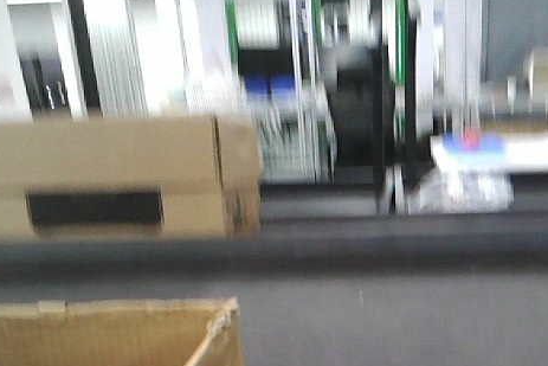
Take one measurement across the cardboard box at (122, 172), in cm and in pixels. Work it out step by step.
Actual size ≈ 19.7 cm
Endpoints: (122, 118), (123, 236)
Size in pixels = √((123 - 122)² + (236 - 118)²) = 118 px
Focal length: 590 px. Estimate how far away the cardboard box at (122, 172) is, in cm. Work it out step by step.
Distance = focal length · actual size / size in pixels = 590 · 19.7 / 118 = 98.5 cm
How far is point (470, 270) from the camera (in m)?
1.022
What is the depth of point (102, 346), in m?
0.479
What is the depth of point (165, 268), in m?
1.021
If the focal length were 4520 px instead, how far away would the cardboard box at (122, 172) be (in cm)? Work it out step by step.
Distance = focal length · actual size / size in pixels = 4520 · 19.7 / 118 = 754.6 cm
